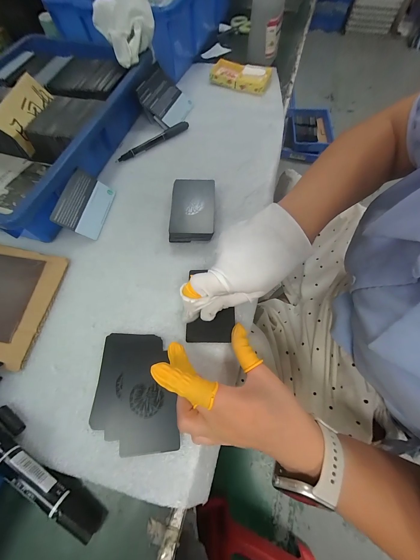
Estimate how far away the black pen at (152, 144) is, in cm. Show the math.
Opposite edges: (117, 159), (188, 124)
Actual size across the view ~ 12.9 cm
Size in pixels = sqrt((188 - 117)**2 + (159 - 124)**2) = 79 px
Focal length ~ 210 px
Depth = focal length * actual size / size in pixels = 210 * 12.9 / 79 = 34.3 cm
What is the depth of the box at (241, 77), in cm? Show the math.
Opposite edges: (210, 72), (269, 82)
Actual size across the view ~ 11.7 cm
Size in pixels = sqrt((269 - 210)**2 + (82 - 72)**2) = 60 px
Depth = focal length * actual size / size in pixels = 210 * 11.7 / 60 = 41.0 cm
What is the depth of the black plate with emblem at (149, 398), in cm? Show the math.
Opposite edges: (144, 352), (154, 453)
Actual size across the view ~ 9.7 cm
Size in pixels = sqrt((154 - 144)**2 + (453 - 352)**2) = 101 px
Depth = focal length * actual size / size in pixels = 210 * 9.7 / 101 = 20.2 cm
